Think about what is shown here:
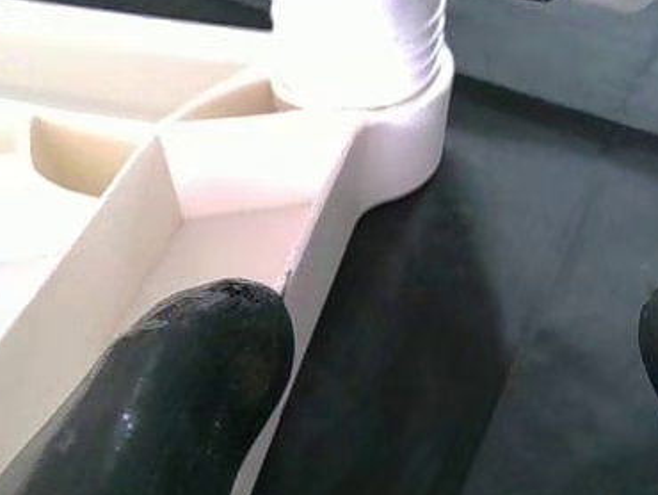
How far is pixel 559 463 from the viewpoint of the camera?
0.593 feet

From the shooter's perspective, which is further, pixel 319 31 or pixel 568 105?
pixel 568 105

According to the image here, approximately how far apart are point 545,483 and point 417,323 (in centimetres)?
6.2

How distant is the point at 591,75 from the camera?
0.316 metres

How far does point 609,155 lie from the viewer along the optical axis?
0.275m

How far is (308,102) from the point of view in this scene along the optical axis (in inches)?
9.07

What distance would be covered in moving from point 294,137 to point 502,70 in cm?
13.8

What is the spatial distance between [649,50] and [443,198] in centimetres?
14.6

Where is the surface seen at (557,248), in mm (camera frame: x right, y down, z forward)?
(77, 1, 240)

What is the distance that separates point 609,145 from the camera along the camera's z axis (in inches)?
11.03

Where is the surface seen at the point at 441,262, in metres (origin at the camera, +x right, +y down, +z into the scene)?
(0.037, 0.005, 0.238)

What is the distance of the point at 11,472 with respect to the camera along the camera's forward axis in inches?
2.53

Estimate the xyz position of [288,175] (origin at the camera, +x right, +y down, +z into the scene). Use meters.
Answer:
(-0.012, -0.022, 0.234)

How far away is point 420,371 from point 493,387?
0.069 ft

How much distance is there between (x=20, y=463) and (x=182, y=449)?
0.044 ft

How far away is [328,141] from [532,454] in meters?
0.111

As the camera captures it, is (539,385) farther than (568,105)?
No

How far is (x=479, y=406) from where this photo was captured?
19.5 cm

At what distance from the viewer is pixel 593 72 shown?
1.045 feet

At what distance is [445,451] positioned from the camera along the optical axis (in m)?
0.186
